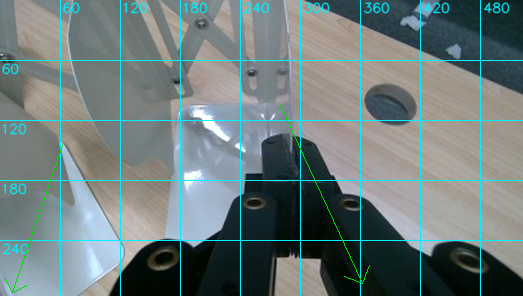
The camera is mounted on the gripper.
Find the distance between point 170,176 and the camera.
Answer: About 24 centimetres
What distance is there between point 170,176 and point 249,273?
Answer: About 21 centimetres
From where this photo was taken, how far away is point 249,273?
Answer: About 5 centimetres
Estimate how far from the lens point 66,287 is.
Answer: About 21 centimetres
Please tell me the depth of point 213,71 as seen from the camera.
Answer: About 30 centimetres
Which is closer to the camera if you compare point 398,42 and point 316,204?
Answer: Point 316,204
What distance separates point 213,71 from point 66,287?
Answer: About 23 centimetres
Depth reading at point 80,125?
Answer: About 27 centimetres
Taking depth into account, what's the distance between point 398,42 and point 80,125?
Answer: About 34 centimetres
